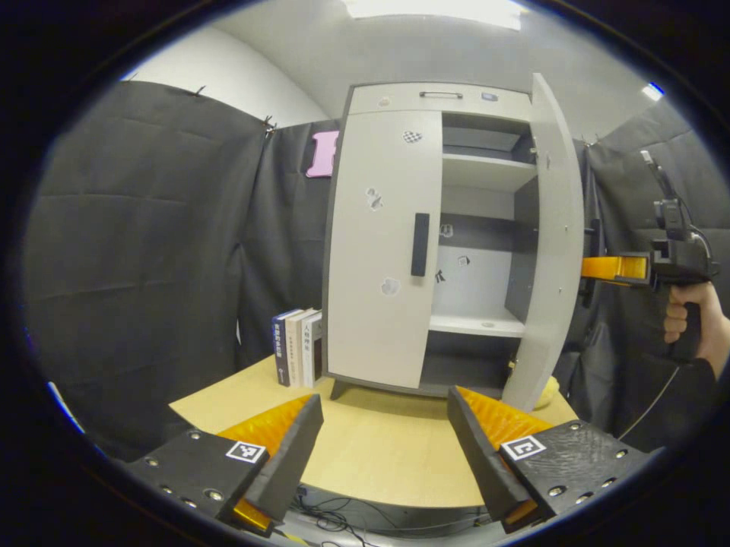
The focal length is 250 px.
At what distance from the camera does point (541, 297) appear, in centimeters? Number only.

38.5

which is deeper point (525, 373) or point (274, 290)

point (274, 290)

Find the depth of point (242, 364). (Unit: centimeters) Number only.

112.8

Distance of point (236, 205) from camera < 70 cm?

no

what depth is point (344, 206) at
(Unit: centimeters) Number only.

54.4

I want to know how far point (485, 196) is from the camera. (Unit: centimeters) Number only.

69.1

